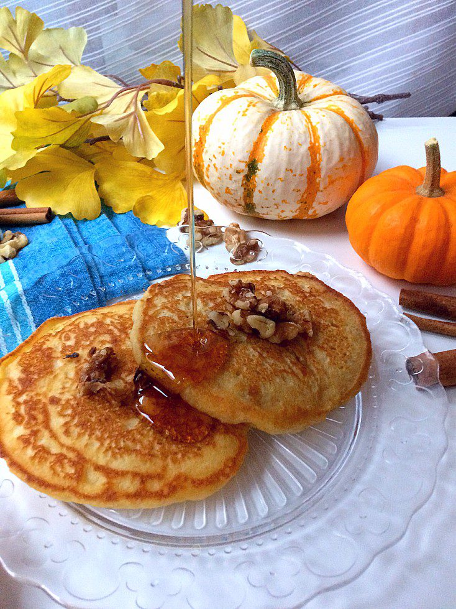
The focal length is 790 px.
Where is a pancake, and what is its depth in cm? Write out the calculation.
Position in the image: (263, 362)
Edges: (133, 326), (366, 371)
Size in pixels = √((366 - 133)² + (371 - 326)²) = 237 px
Actual size ≈ 11.8 cm
Depth = focal length × actual size / size in pixels = 790 × 11.8 / 237 = 39.3 cm
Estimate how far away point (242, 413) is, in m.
0.371
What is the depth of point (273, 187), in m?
0.499
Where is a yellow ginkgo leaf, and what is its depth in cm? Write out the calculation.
Position in the image: (222, 44)
Edges: (195, 4), (245, 79)
Size in pixels = √((245 - 195)² + (79 - 4)²) = 90 px
Actual size ≈ 6.5 cm
Depth = focal length × actual size / size in pixels = 790 × 6.5 / 90 = 57.1 cm
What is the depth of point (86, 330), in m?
0.412
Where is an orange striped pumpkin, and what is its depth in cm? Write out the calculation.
Position in the image: (283, 144)
Edges: (194, 137), (378, 150)
Size in pixels = √((378 - 194)² + (150 - 137)²) = 184 px
Actual size ≈ 11.7 cm
Depth = focal length × actual size / size in pixels = 790 × 11.7 / 184 = 50.2 cm
